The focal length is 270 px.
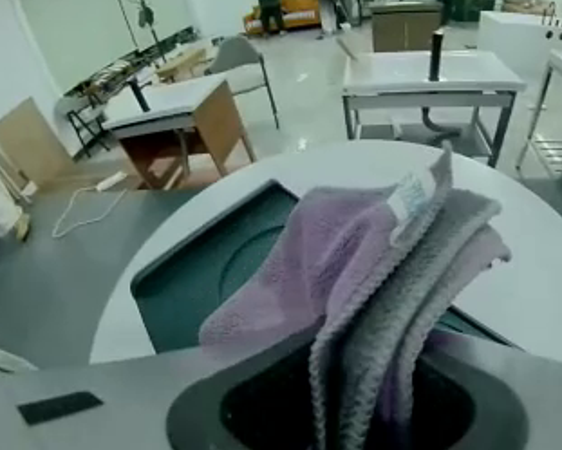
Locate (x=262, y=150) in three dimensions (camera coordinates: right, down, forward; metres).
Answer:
(-0.158, -0.592, 2.186)

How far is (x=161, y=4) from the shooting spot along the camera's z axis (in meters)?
4.090

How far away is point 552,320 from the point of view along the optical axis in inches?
5.72

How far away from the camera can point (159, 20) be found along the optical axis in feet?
13.697

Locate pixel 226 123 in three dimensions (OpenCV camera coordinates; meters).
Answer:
(-0.310, -0.538, 1.446)

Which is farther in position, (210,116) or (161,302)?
(210,116)

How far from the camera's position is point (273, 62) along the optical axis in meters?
3.634

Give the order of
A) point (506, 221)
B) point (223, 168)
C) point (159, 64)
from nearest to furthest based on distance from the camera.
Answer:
point (506, 221) < point (223, 168) < point (159, 64)

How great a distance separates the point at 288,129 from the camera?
2.313 m

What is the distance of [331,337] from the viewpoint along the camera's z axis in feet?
0.266

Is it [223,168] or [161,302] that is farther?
[223,168]

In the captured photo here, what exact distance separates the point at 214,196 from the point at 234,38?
7.736ft

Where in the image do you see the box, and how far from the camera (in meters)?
(205, 264), 0.198 meters

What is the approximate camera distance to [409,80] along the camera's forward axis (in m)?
0.814

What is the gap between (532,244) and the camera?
7.36 inches

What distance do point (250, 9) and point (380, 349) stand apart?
6.430m

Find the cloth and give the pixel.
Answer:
[365, 264]

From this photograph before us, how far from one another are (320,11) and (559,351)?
5520mm

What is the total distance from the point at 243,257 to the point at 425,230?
0.446 feet
